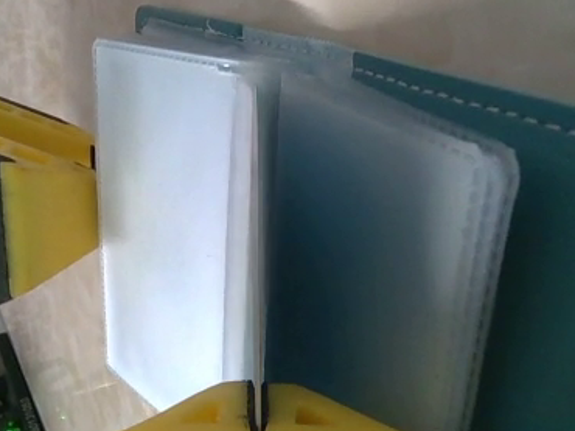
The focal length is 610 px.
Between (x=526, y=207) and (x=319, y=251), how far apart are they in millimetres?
37

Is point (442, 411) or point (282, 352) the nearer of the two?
point (442, 411)

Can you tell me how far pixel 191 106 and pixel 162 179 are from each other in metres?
0.021

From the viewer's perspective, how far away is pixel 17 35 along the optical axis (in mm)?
319

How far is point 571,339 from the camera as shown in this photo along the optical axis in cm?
8.0

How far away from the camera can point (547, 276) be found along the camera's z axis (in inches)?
3.19

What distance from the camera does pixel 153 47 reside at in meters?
0.136

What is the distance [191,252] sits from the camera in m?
0.139

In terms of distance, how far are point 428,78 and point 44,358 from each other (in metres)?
0.343

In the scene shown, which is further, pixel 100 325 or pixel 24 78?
pixel 24 78

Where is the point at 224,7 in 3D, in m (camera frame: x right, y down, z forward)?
(-0.015, -0.051, 0.146)

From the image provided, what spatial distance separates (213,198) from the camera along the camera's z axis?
0.129m

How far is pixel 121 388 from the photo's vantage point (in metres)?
0.253

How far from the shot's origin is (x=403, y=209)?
3.49 inches

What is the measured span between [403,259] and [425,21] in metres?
0.039

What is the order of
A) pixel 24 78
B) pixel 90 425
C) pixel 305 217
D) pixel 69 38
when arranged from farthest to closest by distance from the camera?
pixel 24 78 > pixel 90 425 > pixel 69 38 > pixel 305 217

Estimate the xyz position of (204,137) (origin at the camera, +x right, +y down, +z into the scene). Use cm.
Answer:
(-1.8, -1.6, 12.8)

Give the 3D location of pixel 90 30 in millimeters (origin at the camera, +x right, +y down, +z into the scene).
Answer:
(-75, -70, 225)

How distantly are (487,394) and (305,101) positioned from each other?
0.054 m

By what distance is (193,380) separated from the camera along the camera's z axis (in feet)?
0.482

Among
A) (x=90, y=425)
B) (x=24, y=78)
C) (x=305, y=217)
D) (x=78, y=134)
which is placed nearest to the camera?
(x=305, y=217)

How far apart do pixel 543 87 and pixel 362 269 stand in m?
0.037

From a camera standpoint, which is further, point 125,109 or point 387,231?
point 125,109
